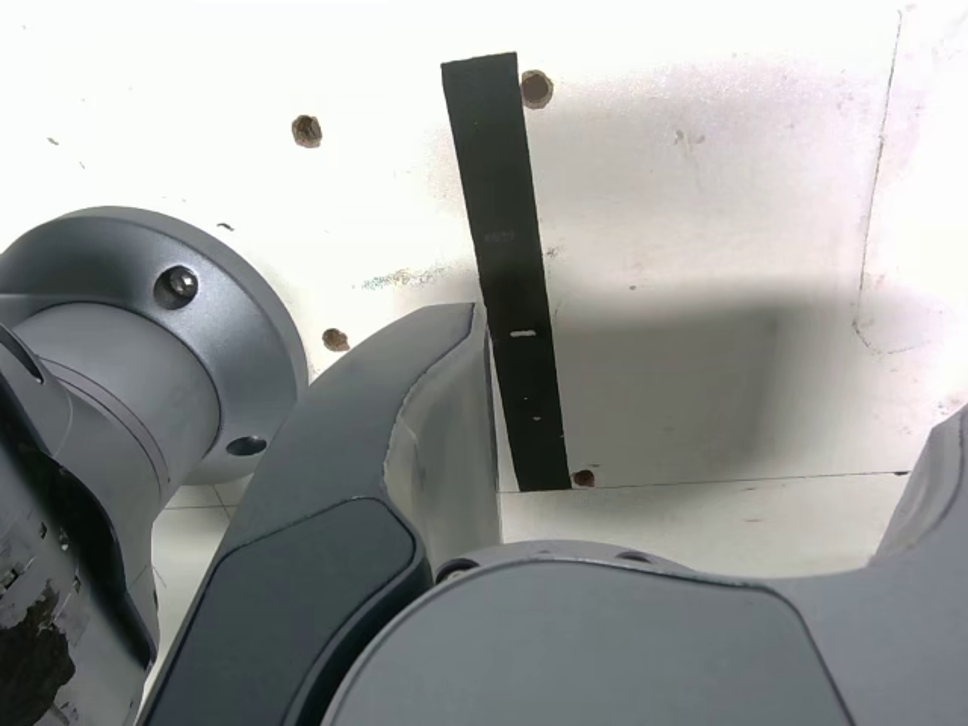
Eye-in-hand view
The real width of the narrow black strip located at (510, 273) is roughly 2 centimetres.
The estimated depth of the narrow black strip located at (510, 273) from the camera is 18 centimetres.
